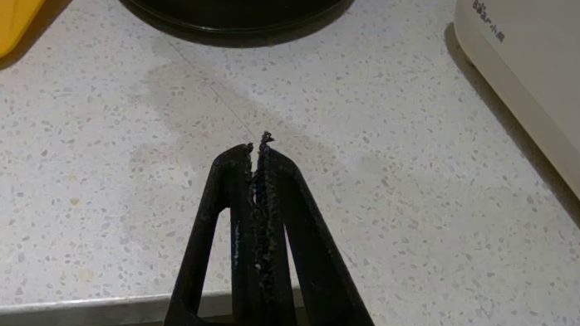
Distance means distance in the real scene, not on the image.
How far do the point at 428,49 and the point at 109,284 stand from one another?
28.1 cm

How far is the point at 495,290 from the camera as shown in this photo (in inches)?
12.63

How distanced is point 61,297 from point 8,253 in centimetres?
4.0

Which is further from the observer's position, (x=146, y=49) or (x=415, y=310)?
(x=146, y=49)

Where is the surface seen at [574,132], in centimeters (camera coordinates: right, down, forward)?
(16.0, -1.7, 34.0)

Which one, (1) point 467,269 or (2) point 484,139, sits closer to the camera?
(1) point 467,269

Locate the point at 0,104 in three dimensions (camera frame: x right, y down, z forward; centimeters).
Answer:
(-18.4, -3.8, 32.2)

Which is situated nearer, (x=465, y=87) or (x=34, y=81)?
(x=34, y=81)

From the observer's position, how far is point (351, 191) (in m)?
0.34

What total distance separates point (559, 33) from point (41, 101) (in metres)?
0.31

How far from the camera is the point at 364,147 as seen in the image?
1.170 feet

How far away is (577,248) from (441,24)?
18.5 cm

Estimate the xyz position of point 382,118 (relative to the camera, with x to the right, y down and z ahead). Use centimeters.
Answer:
(5.9, -2.9, 37.3)

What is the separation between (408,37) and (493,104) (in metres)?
0.08

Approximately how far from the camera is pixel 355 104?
1.229ft

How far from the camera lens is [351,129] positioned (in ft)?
1.19

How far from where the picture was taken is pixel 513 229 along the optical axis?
346mm

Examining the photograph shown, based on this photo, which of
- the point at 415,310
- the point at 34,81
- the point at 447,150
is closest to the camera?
the point at 415,310

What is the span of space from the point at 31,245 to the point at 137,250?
0.192ft

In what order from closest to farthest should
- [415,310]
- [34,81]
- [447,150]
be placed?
[415,310] → [34,81] → [447,150]

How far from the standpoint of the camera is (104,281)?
0.27 metres

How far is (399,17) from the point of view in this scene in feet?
1.41

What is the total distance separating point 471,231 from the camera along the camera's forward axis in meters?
0.34
